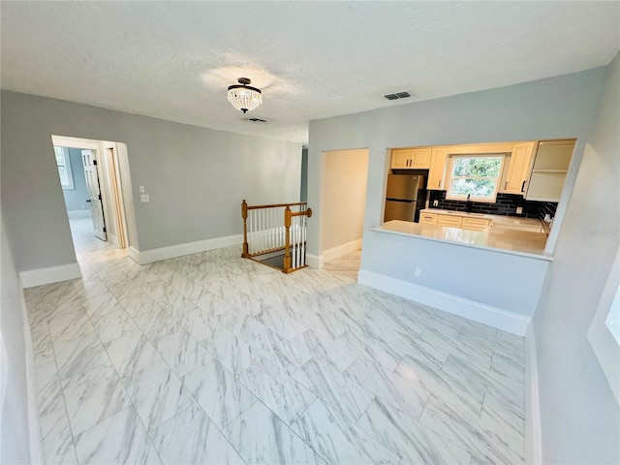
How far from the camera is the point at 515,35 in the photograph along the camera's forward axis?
1482mm

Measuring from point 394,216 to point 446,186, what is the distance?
3.85 ft

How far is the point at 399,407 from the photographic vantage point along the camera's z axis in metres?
1.64

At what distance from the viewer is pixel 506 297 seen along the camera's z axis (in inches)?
97.8

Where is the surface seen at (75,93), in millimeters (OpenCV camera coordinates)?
(-2702, -1599, 2770)

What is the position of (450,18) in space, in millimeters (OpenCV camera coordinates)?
(796, -1207, 1360)

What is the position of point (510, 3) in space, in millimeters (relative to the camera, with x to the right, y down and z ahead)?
(1022, -1171, 1230)

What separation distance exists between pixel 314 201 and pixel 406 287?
74.2 inches

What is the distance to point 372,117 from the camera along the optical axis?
10.2ft

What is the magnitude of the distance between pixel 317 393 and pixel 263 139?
519 centimetres

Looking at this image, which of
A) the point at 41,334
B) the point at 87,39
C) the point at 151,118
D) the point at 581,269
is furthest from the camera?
the point at 151,118

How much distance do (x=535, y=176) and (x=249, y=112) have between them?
3.75 meters

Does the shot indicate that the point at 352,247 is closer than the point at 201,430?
No

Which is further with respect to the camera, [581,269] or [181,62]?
[181,62]

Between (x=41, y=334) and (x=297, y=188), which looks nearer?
(x=41, y=334)

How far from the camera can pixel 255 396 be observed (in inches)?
66.5

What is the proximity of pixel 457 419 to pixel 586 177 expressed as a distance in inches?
74.3

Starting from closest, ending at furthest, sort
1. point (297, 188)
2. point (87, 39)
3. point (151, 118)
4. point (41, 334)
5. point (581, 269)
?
point (581, 269) → point (87, 39) → point (41, 334) → point (151, 118) → point (297, 188)

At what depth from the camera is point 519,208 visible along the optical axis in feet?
14.2

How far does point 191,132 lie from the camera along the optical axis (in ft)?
14.3

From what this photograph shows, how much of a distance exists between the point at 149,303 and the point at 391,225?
10.8 feet

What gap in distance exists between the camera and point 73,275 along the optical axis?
3.41m

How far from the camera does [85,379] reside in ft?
5.85
